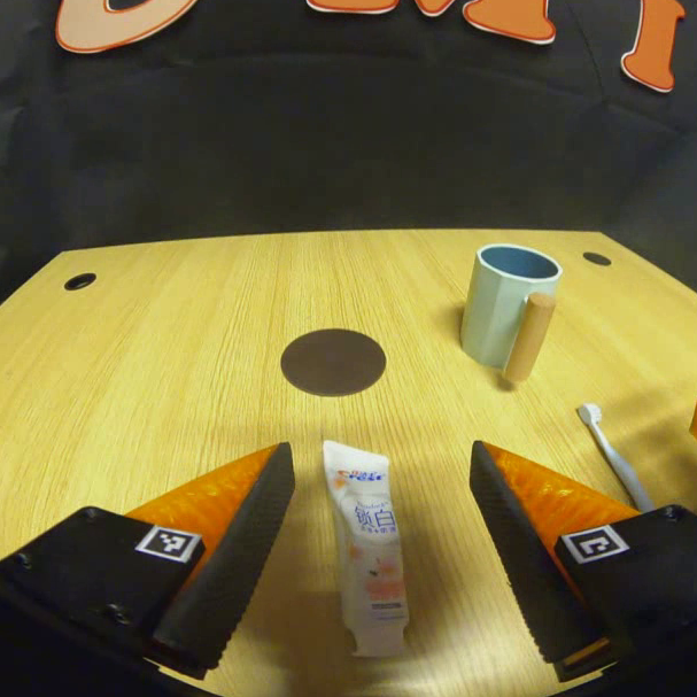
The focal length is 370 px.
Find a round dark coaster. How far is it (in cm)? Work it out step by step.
Position in the image: (334, 362)
Edges: (280, 362), (386, 362)
Apparent span = 386 - 280 = 106 px
True span ~ 8.3 cm
Distance from the camera = focal length * true span / apparent span = 370 * 8.3 / 106 = 29.0 cm
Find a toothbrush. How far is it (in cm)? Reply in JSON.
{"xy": [613, 455], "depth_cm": 19.7}
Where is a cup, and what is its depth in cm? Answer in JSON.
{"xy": [509, 306], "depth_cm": 25.4}
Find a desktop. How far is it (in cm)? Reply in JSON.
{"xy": [129, 381], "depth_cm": 23.6}
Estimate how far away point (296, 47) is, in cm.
35.4
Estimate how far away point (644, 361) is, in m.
0.29
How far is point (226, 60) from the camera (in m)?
0.35
